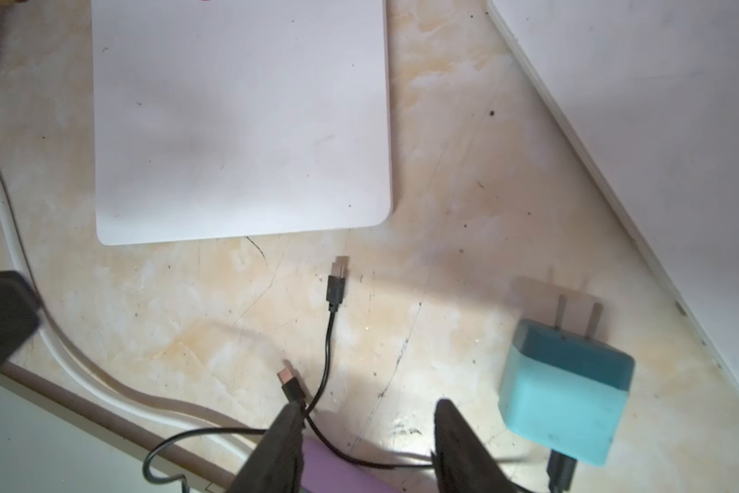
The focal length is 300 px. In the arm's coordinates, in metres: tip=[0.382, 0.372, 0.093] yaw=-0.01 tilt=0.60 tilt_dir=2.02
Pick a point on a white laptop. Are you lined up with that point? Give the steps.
White laptop: at (241, 85)
Going straight down, the gripper lands at: (405, 363)
Error right in the picture: about -0.097 m
Error up in the picture: about 0.152 m
Picture right, in the arm's axes = (cos(yaw), sin(yaw)) = (cos(-0.01), sin(-0.01)) = (1.000, -0.010)
Picture up, in the arm's axes = (-sin(yaw), cos(yaw)) = (0.010, 1.000)
Move = error right * picture right + error up * picture up = -0.097 * (1.000, -0.010) + 0.152 * (0.010, 1.000) = (-0.095, 0.153) m
Target = tip + move = (0.382, 0.372) + (-0.095, 0.153) = (0.287, 0.525) m
Distance to move = sqrt((-0.095)^2 + 0.153^2) = 0.180 m
Lined up (within 0.02 m)? 0.180 >= 0.02, so no
